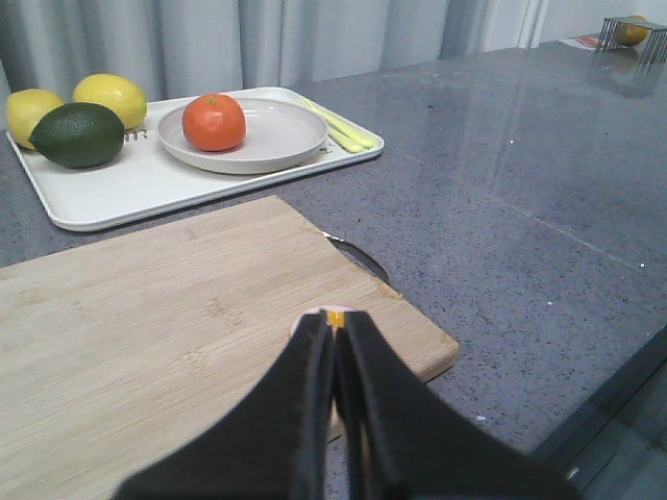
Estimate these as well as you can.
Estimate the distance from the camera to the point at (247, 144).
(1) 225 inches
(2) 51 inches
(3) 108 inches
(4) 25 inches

(4)

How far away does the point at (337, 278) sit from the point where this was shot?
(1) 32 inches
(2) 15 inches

(2)

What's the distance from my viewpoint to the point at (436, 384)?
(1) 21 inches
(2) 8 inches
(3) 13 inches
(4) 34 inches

(3)

